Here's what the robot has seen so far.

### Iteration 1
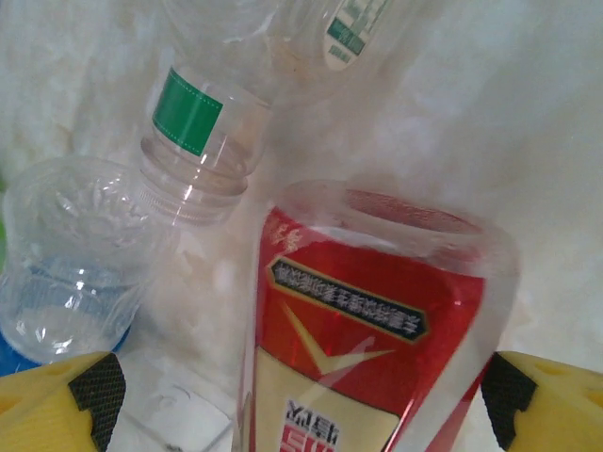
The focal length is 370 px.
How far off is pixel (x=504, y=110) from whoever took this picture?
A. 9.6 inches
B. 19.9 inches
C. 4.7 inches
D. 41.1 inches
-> C.
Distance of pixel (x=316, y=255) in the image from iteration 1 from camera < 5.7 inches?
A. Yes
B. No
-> A.

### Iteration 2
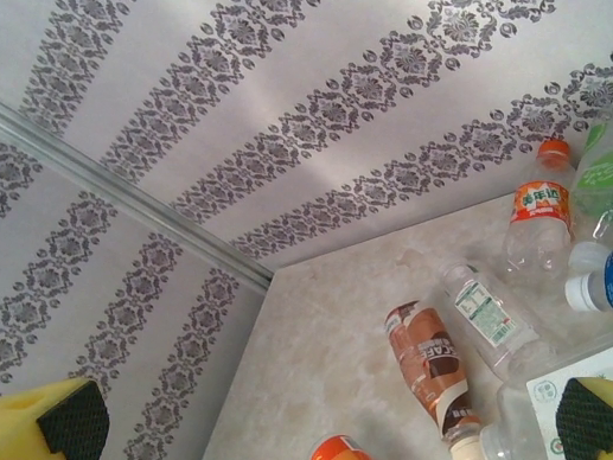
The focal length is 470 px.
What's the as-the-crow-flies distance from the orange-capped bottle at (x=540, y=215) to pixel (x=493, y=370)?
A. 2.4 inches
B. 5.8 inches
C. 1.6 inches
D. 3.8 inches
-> B.
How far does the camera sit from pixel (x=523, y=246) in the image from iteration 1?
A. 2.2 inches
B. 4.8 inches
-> B.

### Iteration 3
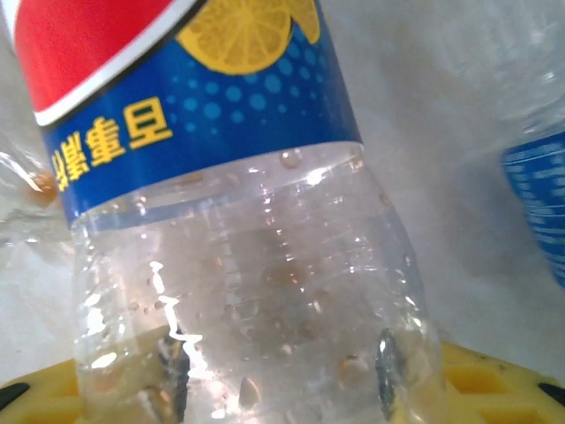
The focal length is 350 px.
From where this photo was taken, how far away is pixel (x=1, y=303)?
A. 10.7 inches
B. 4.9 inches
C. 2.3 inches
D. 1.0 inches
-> B.
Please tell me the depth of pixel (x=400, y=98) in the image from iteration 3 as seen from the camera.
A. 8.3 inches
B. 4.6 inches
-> B.

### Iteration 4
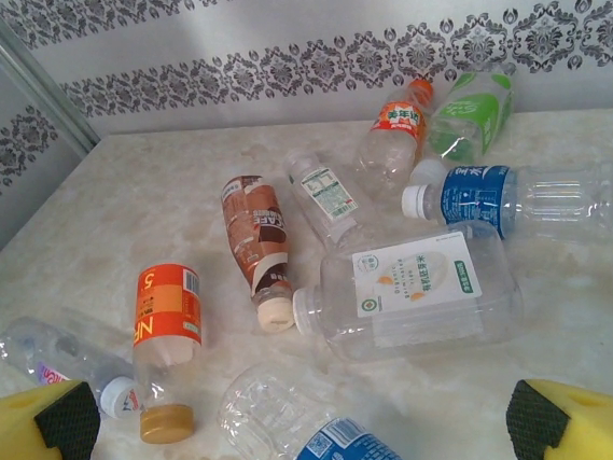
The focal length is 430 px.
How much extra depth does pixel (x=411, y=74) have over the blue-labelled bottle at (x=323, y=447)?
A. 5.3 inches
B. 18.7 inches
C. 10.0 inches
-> C.
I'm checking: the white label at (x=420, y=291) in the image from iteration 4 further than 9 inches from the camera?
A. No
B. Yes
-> B.
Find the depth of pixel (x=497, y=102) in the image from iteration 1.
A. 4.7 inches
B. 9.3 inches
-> A.
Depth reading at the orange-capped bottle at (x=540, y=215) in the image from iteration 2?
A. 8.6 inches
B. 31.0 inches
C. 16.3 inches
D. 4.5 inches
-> C.
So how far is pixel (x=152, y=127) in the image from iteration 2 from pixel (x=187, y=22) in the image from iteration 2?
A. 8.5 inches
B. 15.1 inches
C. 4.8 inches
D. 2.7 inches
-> A.
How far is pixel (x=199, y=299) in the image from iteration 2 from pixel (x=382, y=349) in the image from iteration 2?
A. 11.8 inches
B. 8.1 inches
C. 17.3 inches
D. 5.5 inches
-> C.
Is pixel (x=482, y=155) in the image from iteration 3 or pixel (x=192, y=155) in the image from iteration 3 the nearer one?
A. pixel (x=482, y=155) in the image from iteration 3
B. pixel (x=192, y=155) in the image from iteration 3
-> B.
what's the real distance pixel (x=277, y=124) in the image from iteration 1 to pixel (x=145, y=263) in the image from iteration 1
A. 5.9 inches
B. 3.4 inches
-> B.
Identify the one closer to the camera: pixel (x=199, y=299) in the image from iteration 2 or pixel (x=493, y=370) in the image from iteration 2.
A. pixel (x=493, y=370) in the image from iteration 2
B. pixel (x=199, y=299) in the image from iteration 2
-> A.
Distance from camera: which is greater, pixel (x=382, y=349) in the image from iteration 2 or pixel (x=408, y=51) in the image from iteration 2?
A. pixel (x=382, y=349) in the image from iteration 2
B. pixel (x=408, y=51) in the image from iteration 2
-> A.
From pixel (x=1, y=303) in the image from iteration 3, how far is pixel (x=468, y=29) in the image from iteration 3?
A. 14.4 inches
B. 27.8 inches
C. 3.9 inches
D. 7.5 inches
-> D.
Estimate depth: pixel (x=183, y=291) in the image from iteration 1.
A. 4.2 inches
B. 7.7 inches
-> B.
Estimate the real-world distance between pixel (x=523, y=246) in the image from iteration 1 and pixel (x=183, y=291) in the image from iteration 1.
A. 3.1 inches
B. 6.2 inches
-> B.
